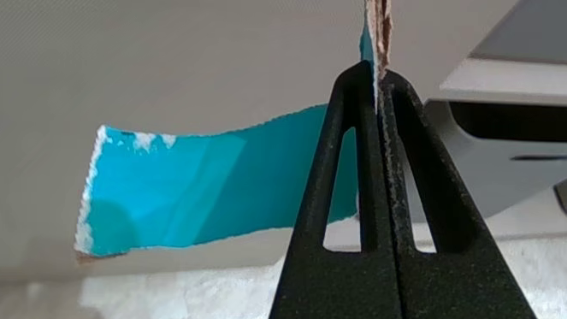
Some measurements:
1. Which lies at a shorter distance from the camera: the surface at (174, 20) or the surface at (210, 101)?
The surface at (174, 20).
2. If you measured straight from the surface at (174, 20) to the surface at (23, 64) with a ruler, what would you get? Round it. Write numbers in words.
Nine centimetres.
3. As seen in the photo, which lies farther from the camera: the surface at (23, 64) or the surface at (10, 273)?
The surface at (10, 273).
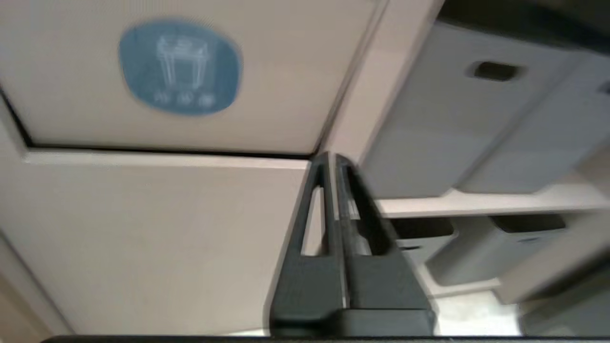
4. Which lies at a shorter distance from the camera: the surface at (22, 55) or the surface at (71, 265)?
The surface at (22, 55).
5. If you measured straight from the surface at (204, 208) to the surface at (538, 106) with a ruler, what would you get? Round it. Write numbers in words.
Fifty centimetres.
6. As seen in the photo, which lies farther from the camera: the surface at (122, 316) or the surface at (204, 208)?
The surface at (122, 316).
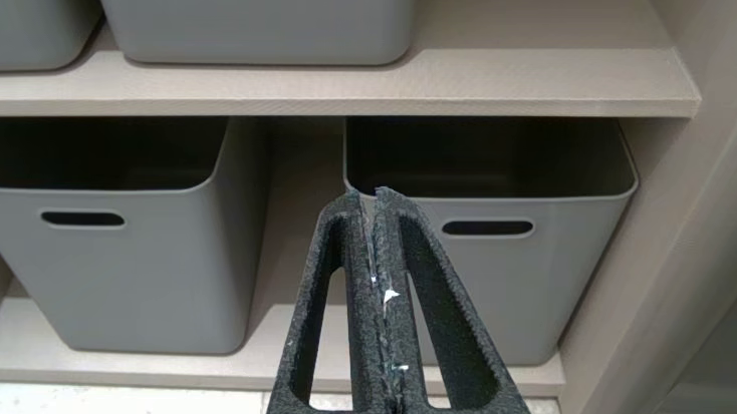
7. Which lies at a shorter distance from the camera: the surface at (661, 154) or the surface at (291, 265)?
The surface at (661, 154).
8. If you measured straight from the surface at (718, 37) to the surface at (625, 314) with a ruler, what would you get? Round it. Write numbers in words.
Twenty-six centimetres.
9. As seen in the photo, which lies farther from the camera: the surface at (631, 110) or the surface at (247, 290)?
The surface at (247, 290).
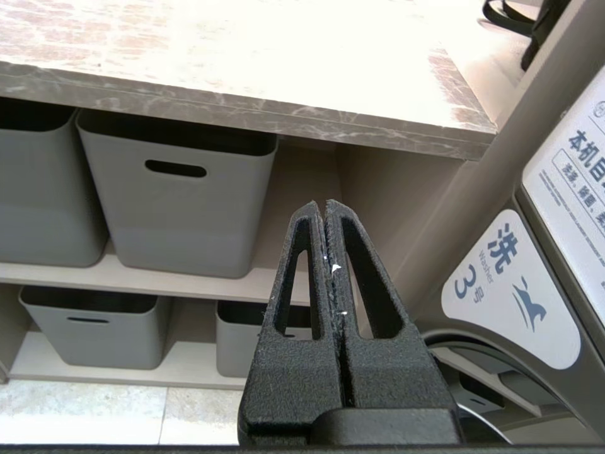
10. Which lies at a shorter distance from the camera: the surface at (551, 205) or the surface at (518, 151)?
The surface at (551, 205).
11. If you measured straight from the surface at (518, 151) to the surface at (200, 367) with a ruler, what would you get? Round it. Write numbers in words.
Eighty-nine centimetres.
12. As seen in the photo, which lies farther from the camera: the surface at (200, 367) or the surface at (538, 331)?
The surface at (200, 367).
